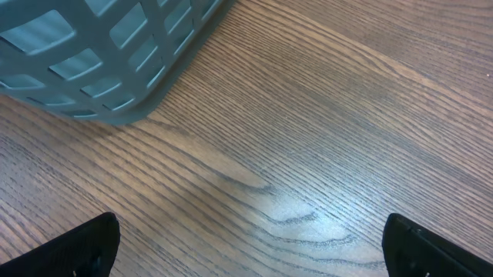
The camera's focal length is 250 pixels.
[INFO] the basket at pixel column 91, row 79 depth: 123 mm
[INFO] the basket above/below tool axis (wrist cam): Up by 45 mm
[INFO] the basket sideways correction: Left by 77 mm
